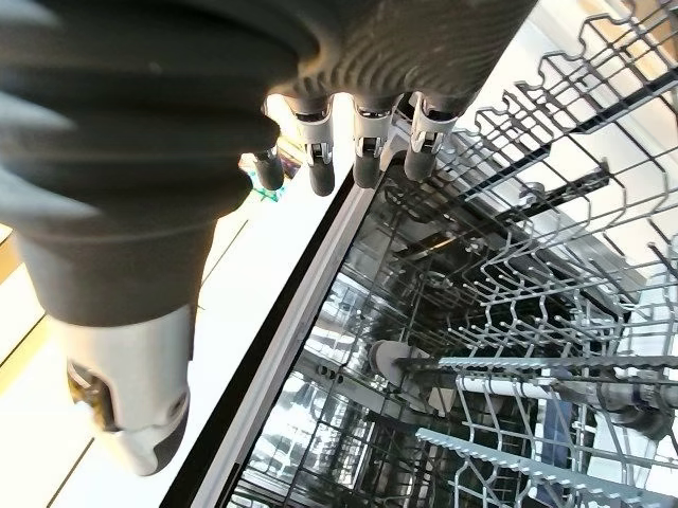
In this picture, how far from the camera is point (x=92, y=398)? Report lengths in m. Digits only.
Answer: 0.087
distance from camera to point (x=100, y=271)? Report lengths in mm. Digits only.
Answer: 66
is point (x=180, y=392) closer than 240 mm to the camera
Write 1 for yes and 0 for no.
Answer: 1
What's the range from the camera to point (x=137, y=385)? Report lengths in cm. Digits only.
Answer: 8.8
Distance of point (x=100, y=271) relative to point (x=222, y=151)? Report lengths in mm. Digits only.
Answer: 34
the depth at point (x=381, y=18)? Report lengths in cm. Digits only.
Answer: 6.5
